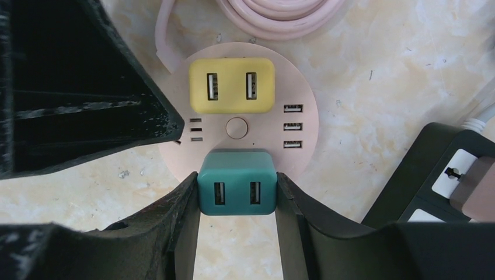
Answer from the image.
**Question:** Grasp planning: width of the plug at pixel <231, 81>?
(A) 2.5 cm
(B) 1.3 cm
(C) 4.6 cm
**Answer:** (A) 2.5 cm

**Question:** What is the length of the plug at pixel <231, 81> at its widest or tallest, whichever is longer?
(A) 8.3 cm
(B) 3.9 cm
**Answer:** (B) 3.9 cm

